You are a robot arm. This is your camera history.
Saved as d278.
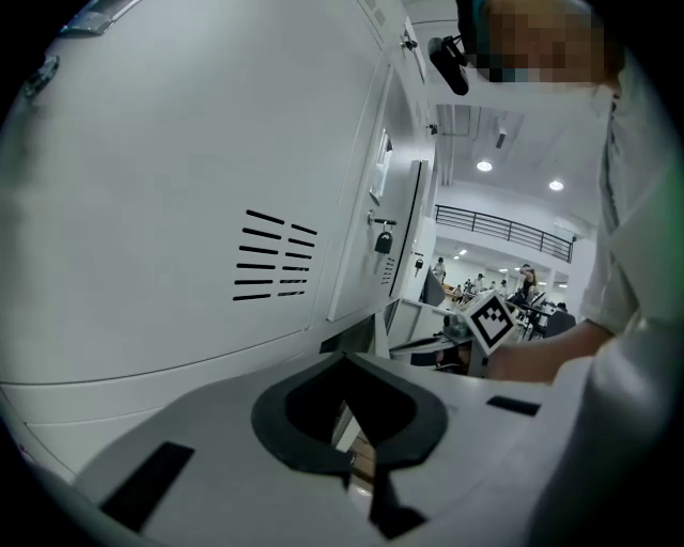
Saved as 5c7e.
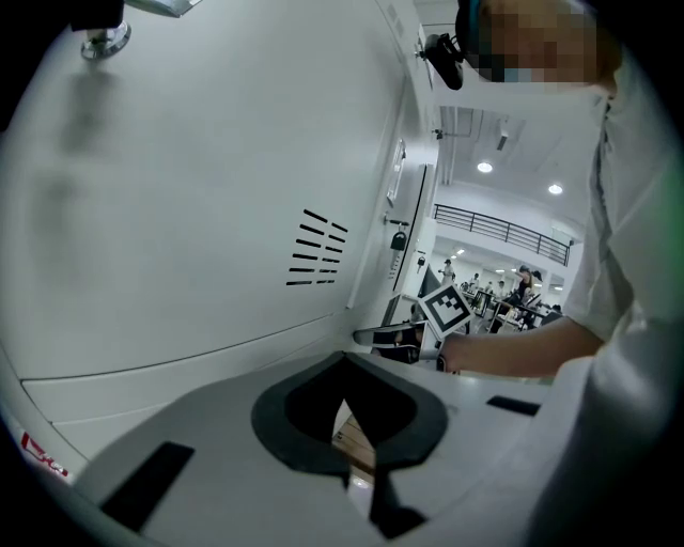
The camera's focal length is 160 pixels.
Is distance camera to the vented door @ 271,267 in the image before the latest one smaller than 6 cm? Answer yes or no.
No.
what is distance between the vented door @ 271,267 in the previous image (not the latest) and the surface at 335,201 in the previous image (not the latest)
8.7 cm.
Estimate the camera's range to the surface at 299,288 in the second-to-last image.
14.2 cm.
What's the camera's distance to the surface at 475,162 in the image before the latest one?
373.5 cm.
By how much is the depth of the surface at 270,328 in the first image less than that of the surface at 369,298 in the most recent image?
16.3 cm.
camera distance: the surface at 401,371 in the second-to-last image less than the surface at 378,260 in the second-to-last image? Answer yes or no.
Yes.
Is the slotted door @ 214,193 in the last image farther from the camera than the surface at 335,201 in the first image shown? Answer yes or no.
No.
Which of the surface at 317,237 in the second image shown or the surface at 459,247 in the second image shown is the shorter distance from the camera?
The surface at 317,237 in the second image shown.
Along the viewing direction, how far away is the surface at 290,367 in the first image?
7.7 cm.
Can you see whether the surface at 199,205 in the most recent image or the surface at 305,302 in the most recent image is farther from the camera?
The surface at 305,302 in the most recent image.
